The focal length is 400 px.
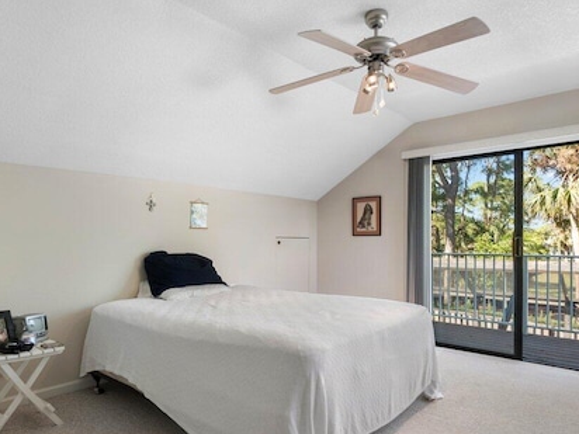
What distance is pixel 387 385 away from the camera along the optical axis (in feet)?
7.69

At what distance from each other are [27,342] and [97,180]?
1.38 metres

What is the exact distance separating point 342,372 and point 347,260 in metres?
3.25

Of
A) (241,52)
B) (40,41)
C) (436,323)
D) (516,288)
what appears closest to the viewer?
(40,41)

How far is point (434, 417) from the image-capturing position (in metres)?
2.60

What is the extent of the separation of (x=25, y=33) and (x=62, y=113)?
0.62 meters

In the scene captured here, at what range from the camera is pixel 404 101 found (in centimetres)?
401

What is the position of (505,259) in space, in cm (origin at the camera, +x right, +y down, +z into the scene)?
(258, 51, 476)

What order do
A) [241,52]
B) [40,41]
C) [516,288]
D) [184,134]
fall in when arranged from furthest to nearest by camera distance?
[516,288]
[184,134]
[241,52]
[40,41]

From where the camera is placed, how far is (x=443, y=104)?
407 centimetres

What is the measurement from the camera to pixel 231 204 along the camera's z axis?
444 cm

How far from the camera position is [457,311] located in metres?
5.22

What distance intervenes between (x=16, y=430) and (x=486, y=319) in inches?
192

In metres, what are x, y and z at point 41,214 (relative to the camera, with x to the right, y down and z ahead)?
(-1.83, -0.02, 3.02)

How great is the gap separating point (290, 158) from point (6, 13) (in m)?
2.75

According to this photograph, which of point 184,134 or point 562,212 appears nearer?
point 184,134

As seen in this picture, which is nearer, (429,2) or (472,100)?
(429,2)

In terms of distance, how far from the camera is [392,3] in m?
2.32

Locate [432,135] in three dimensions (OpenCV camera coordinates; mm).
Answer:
(1611, -915, 4543)

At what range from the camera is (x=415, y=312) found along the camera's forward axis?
2.85 m

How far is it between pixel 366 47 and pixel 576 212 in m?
4.63

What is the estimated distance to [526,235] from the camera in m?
4.13

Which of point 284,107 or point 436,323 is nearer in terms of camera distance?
point 284,107
